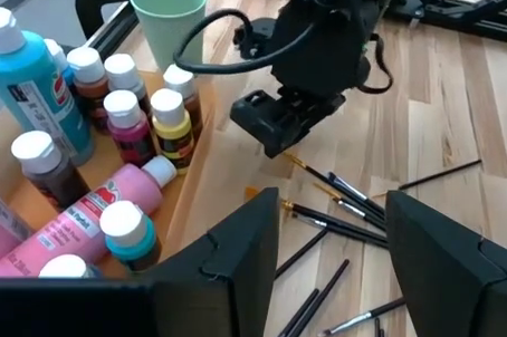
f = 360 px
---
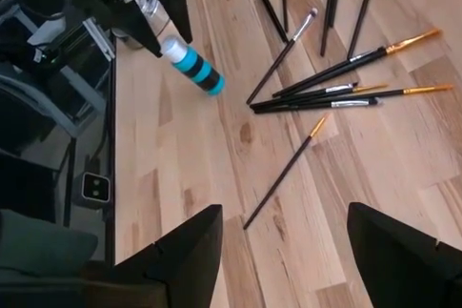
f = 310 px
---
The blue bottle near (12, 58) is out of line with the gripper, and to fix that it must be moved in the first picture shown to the right.
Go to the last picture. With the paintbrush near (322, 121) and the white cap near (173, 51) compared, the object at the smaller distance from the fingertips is the paintbrush.
